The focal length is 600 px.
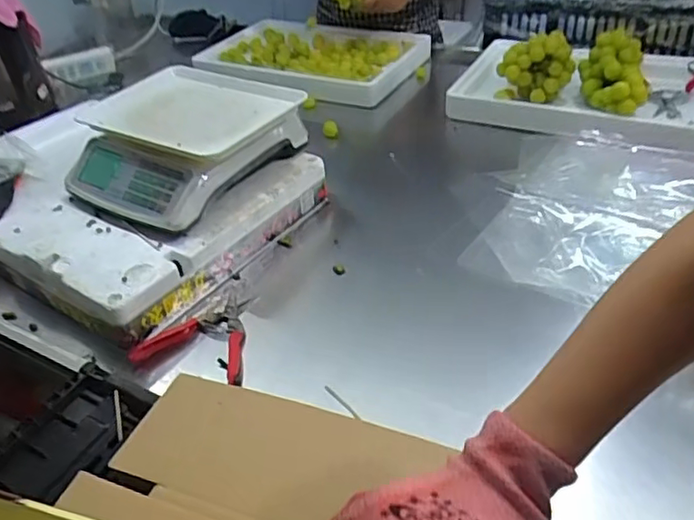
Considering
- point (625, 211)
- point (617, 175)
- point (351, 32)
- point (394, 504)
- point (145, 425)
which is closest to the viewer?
point (394, 504)

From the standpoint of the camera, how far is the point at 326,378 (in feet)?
2.164

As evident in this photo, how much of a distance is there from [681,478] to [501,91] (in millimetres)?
730

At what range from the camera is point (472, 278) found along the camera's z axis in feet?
2.569

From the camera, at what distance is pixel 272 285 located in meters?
0.789

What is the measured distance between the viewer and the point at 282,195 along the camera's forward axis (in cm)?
84.3

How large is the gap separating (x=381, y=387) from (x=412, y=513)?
37.2 cm

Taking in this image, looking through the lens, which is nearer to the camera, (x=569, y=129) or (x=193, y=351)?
(x=193, y=351)

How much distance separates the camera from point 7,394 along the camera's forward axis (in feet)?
4.628

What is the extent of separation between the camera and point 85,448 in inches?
21.14

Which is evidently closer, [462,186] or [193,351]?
[193,351]

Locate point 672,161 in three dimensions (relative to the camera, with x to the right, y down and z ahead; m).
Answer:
(0.506, -0.153, 0.939)

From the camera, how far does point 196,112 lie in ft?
3.021

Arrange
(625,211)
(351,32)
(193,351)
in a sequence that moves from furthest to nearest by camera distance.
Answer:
(351,32), (625,211), (193,351)

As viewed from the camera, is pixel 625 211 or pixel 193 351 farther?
pixel 625 211

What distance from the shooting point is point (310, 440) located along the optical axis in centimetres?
46.6

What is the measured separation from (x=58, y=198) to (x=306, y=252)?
1.227 feet

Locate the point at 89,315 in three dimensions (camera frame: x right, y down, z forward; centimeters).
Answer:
(-30.5, 6.5, 70.1)

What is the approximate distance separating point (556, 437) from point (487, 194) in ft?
2.145

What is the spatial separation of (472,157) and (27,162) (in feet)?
2.634

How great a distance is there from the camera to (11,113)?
1305mm

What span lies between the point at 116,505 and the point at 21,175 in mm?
761

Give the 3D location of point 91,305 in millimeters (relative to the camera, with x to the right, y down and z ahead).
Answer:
(-295, 52, 683)
